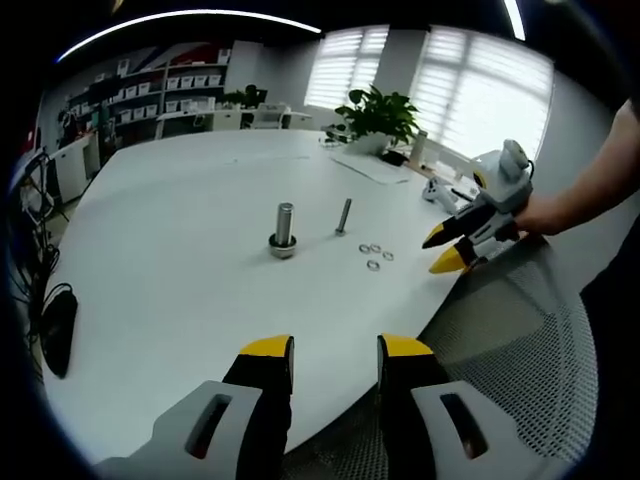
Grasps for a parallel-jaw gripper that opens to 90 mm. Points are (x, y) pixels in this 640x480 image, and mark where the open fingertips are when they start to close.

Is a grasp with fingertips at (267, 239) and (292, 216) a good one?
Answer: Yes

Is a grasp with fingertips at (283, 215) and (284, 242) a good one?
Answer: Yes

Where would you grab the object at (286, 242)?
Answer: [[266, 227], [299, 229]]

